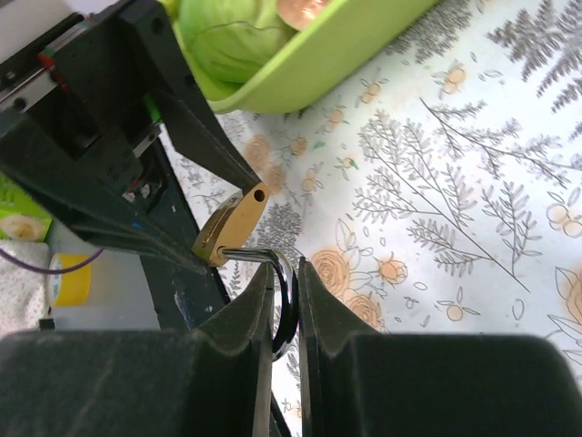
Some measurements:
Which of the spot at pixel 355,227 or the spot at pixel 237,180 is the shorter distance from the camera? The spot at pixel 237,180
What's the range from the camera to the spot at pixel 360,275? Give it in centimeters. 25.9 centimeters
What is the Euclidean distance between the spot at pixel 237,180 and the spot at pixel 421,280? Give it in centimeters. 13.4 centimeters
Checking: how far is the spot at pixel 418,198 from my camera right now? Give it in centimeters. 23.6 centimeters
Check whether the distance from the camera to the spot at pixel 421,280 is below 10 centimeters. Nope
